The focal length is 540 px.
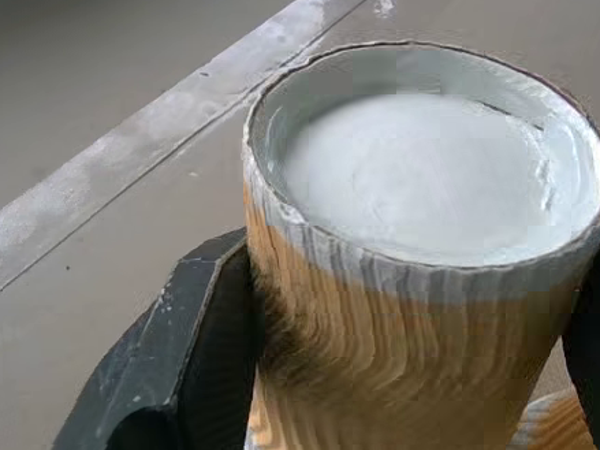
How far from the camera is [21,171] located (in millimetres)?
170

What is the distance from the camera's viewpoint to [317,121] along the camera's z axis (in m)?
0.091

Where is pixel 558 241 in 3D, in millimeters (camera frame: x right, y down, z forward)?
(34, 2, 68)

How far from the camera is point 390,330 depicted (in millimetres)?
68

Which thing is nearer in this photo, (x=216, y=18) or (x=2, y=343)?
(x=2, y=343)

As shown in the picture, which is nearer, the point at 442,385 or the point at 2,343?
the point at 442,385

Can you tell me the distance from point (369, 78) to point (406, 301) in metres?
0.046

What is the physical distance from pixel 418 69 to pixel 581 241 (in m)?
0.044

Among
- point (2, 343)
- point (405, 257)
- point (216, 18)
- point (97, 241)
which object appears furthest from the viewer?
point (216, 18)

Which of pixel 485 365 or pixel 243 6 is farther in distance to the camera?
pixel 243 6

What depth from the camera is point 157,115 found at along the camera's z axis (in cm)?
19.2

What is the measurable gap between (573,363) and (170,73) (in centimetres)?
17.2

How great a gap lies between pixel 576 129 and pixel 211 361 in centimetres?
6.6

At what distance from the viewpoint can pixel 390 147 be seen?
0.086 m

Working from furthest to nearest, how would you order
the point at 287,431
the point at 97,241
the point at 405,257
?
the point at 97,241 > the point at 287,431 > the point at 405,257

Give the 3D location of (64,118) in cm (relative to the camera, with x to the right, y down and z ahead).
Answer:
(-7.7, -3.5, 18.5)

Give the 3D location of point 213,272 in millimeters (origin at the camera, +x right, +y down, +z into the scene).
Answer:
(-12, 7, 80)

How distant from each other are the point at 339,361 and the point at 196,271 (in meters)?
0.024

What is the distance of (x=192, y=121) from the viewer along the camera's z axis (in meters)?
0.192

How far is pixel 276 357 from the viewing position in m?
0.085

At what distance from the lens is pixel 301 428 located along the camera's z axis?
8.9 centimetres

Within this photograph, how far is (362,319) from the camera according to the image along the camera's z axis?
0.227 feet
